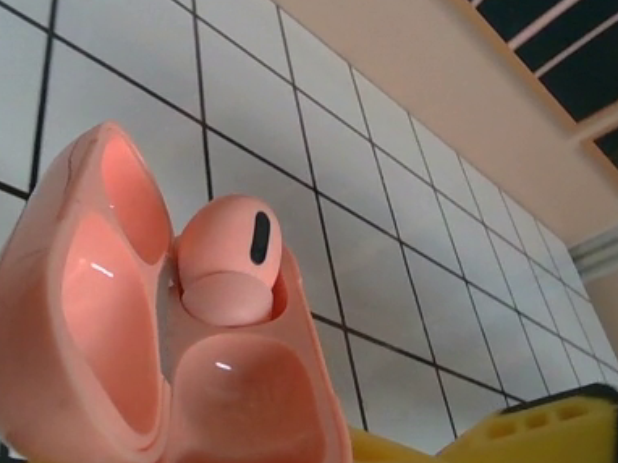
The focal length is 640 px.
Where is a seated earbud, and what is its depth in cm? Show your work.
Position in the image: (224, 263)
Edges: (229, 196), (229, 326)
Span in pixels = 326 − 196 = 130 px
Real span ≈ 1.8 cm
Distance = focal length × real span / span in pixels = 640 × 1.8 / 130 = 8.9 cm
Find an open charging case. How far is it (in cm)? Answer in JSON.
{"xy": [191, 416], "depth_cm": 7.2}
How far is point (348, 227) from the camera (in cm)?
43.3
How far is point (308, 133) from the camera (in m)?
0.458
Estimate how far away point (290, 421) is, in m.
0.073
